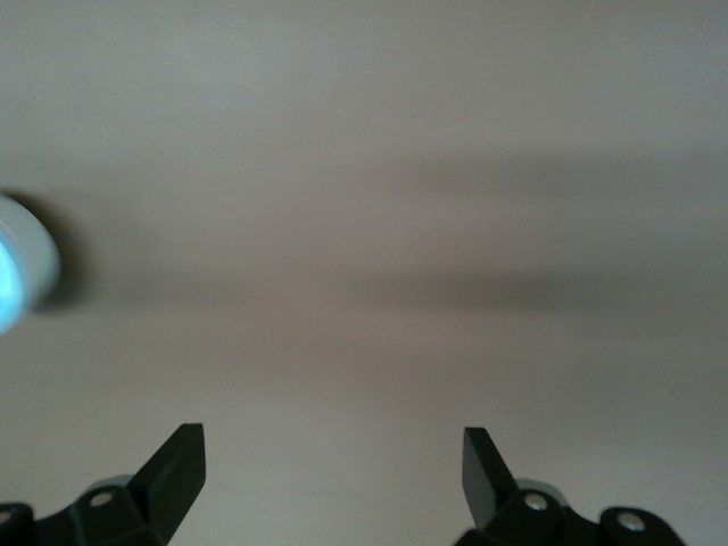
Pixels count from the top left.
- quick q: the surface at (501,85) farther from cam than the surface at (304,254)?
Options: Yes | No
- No
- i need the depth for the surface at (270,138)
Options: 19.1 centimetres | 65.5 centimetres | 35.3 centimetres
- 35.3 centimetres
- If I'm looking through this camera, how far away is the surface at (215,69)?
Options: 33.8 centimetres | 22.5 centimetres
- 33.8 centimetres
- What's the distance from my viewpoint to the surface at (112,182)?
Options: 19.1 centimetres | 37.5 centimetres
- 37.5 centimetres
